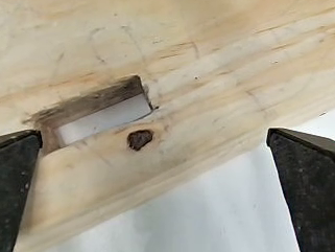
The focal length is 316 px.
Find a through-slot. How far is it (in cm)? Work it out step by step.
Position in the image: (94, 111)
Edge pixels: (84, 94), (99, 132)
Apparent span = sqrt((99 - 84)^2 + (132 - 94)^2) = 41 px
Physical span: about 1.4 cm
Distance = focal length * physical span / apparent span = 316 * 1.4 / 41 = 10.8 cm
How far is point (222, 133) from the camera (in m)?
0.11
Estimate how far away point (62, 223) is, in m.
0.10
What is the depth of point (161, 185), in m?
0.11
